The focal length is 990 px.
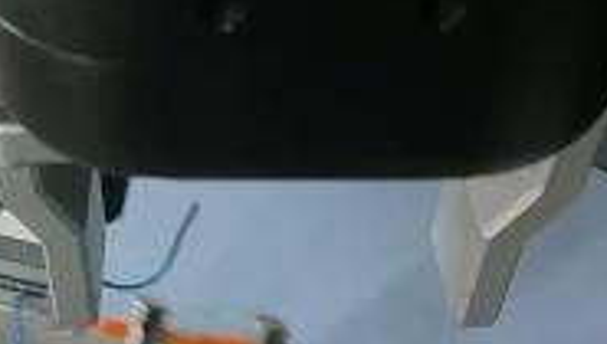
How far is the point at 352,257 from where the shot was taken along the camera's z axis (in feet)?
2.952

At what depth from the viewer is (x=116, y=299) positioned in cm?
73.4

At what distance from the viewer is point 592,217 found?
1.089m

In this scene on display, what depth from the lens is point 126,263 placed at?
0.802m

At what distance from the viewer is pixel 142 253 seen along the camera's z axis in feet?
2.689

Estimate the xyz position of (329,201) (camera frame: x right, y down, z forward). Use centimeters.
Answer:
(2.6, 2.9, 98.9)

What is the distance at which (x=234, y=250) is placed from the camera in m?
0.860

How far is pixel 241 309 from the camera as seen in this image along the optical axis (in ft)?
2.557

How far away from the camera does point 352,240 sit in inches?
36.43

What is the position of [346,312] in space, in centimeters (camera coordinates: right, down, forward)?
(3.5, 11.5, 81.3)

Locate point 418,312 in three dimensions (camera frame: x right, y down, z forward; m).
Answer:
(0.096, 0.118, 0.841)

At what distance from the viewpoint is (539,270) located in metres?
0.957
